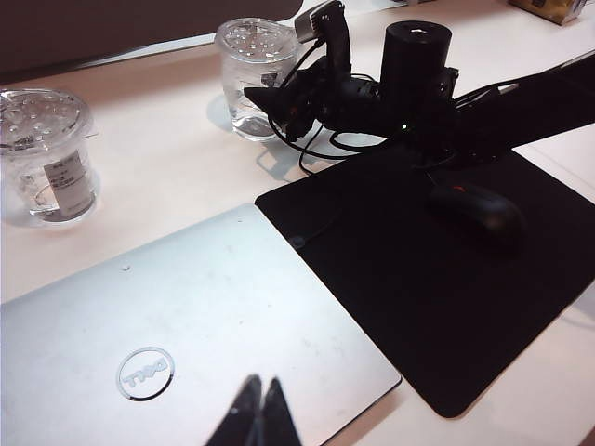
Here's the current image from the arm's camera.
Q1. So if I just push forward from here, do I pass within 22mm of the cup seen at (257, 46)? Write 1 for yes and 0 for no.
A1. 0

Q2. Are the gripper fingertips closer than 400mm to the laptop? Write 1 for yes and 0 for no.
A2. 1

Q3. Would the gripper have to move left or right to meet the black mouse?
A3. Right

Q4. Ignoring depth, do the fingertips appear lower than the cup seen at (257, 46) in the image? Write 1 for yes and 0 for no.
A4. 1

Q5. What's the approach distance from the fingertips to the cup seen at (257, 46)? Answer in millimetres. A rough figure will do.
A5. 431mm

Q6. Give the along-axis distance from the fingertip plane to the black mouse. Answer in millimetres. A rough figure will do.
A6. 337mm

